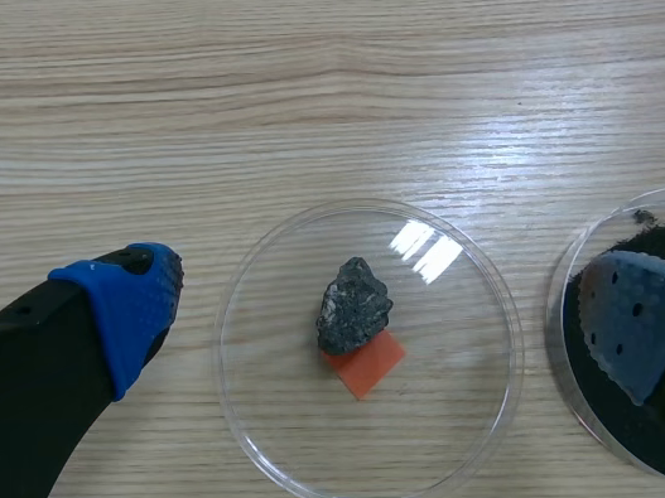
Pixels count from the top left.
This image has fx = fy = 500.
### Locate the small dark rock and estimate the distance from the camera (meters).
(353, 308), 0.15 meters

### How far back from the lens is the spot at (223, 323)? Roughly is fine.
approx. 0.16 meters

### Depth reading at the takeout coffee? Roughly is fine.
not in frame

